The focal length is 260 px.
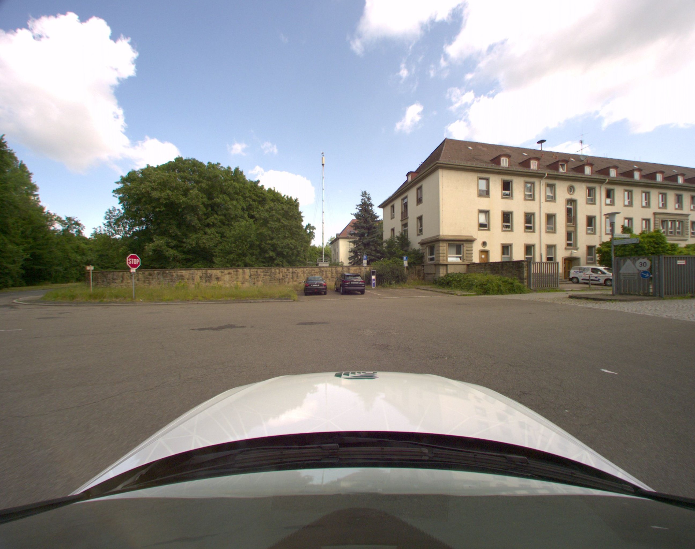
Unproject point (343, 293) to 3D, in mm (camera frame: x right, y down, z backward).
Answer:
(-680, 1537, -19735)

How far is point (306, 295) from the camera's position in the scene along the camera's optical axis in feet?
62.3

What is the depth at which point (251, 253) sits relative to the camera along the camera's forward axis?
34361mm

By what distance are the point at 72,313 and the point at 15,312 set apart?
11.8 ft

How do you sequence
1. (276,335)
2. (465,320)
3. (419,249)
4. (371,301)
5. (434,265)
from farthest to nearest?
(419,249)
(434,265)
(371,301)
(465,320)
(276,335)

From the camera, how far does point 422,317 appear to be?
839 cm

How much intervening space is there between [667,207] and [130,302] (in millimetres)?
57622

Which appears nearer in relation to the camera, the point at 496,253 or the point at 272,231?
the point at 496,253

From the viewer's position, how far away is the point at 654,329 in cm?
671

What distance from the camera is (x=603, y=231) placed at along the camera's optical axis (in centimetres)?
3084

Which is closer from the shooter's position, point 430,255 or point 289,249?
point 430,255

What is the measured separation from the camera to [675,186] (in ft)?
110

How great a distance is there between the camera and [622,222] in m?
31.7

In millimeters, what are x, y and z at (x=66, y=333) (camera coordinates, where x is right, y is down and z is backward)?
(-7347, 1546, -6683)

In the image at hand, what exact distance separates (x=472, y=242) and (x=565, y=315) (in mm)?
19503

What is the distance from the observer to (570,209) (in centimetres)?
3184

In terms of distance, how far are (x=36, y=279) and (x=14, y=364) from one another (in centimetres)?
7685

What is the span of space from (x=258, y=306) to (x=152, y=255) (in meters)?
34.9

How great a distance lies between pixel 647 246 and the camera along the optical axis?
24.5 m

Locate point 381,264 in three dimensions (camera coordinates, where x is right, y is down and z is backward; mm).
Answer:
(2914, -869, -26168)

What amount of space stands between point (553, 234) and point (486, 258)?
9.12 metres

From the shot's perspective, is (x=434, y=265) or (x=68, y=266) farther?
(x=68, y=266)

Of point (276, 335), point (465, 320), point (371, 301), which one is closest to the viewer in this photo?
point (276, 335)
